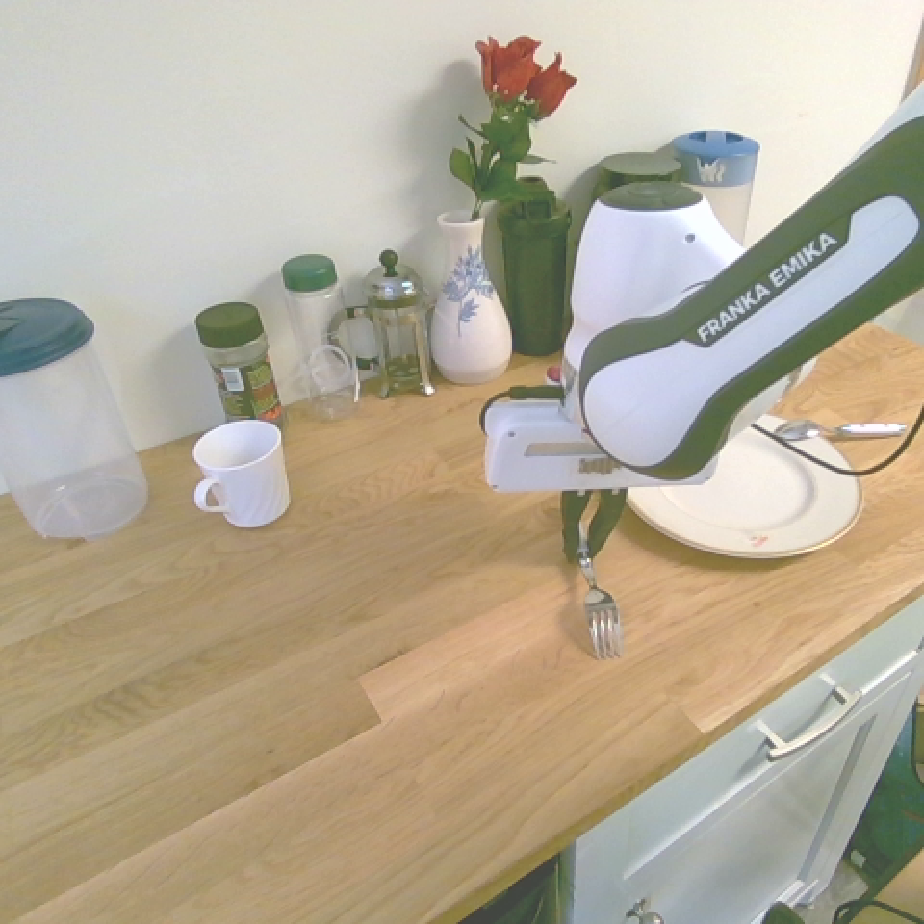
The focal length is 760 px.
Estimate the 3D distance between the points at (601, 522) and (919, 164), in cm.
42.6
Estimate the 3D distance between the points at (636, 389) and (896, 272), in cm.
14.1
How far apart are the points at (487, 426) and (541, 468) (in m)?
0.058
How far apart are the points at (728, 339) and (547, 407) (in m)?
0.238
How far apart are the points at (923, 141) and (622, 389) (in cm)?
18.2
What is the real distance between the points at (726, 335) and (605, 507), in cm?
31.2
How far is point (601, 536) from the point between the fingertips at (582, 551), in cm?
3.6
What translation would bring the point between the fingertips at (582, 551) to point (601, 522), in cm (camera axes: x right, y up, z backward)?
1.5, 3.1, 3.9
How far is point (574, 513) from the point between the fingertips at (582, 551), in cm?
6.6
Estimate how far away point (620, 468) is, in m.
0.635
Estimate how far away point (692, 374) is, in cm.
39.9
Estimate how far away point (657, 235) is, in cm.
47.9
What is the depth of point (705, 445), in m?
0.418
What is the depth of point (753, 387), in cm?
38.6
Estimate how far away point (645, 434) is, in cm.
42.4
